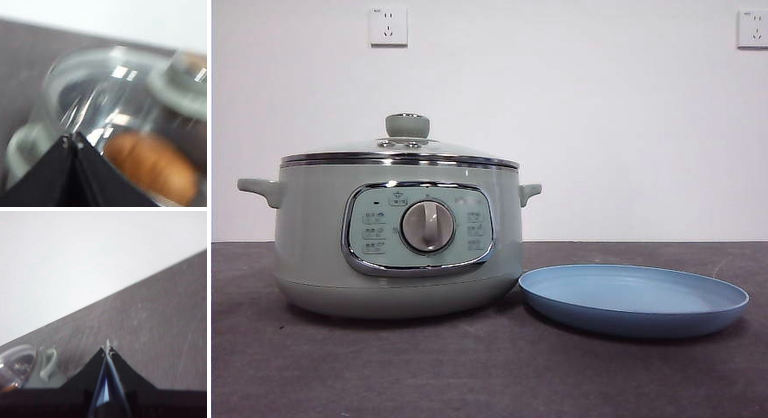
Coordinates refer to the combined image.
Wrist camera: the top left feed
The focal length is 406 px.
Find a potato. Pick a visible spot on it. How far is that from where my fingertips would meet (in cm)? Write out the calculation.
Where the fingertips would meet: pixel (71, 145), depth ≈ 13.3 cm
Potato: pixel (151, 165), depth ≈ 35.9 cm
Ahead = object depth - fingertip depth = 35.9 - 13.3 = 22.6 cm
Right of the fingertips ≈ 7.0 cm
Down from the fingertips ≈ 6.3 cm
Distance = √(ahead² + right² + down²) = √(22.6² + 7.0² + 6.3²) = 24.5 cm
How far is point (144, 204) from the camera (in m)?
0.085
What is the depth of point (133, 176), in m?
0.357
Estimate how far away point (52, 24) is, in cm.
86.7
